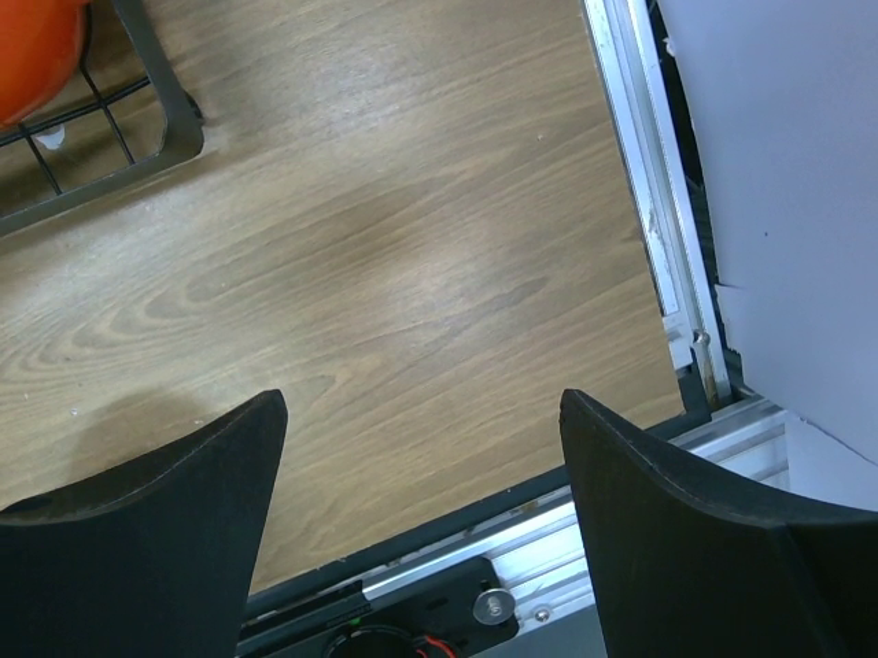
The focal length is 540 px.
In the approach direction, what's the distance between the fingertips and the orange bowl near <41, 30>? approx. 140 millimeters
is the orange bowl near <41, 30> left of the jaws yes
